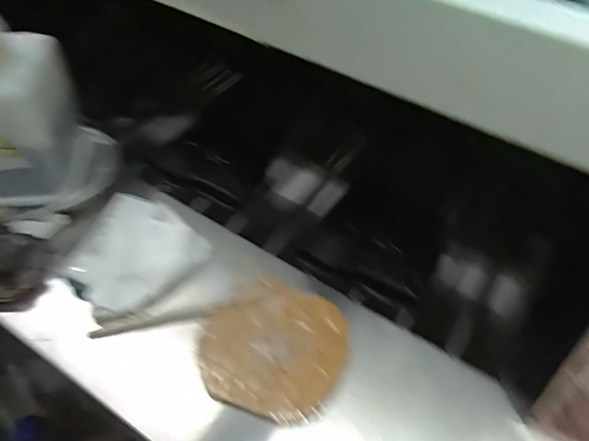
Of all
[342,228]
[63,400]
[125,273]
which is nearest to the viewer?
[125,273]

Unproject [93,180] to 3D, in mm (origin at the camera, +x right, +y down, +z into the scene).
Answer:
(-264, -52, 631)

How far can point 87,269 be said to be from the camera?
1.763 feet

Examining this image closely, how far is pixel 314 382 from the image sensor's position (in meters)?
0.49

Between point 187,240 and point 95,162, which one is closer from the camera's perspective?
point 187,240

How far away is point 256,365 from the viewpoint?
482 millimetres

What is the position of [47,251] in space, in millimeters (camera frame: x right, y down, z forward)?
(-293, 37, 570)

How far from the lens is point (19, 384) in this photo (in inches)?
32.14

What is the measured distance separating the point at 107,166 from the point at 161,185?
76 mm

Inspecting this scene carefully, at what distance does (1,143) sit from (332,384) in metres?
0.46

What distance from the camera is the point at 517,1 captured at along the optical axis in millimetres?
375

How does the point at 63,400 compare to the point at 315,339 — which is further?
the point at 63,400

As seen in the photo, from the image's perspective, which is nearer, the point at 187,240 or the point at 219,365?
the point at 219,365

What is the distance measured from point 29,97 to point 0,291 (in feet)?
0.71

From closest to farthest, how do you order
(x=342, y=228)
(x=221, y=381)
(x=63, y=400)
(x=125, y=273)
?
1. (x=221, y=381)
2. (x=125, y=273)
3. (x=342, y=228)
4. (x=63, y=400)

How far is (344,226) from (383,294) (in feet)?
0.33

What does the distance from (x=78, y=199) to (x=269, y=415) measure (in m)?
0.36

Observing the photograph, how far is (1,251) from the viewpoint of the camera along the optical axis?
0.53 meters

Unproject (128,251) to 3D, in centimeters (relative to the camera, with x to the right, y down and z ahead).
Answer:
(-19.2, 3.6, 55.5)

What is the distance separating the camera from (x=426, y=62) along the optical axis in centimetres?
57.4

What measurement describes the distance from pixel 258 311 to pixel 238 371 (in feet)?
0.22

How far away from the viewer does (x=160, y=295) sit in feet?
1.78

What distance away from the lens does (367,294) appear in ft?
1.91
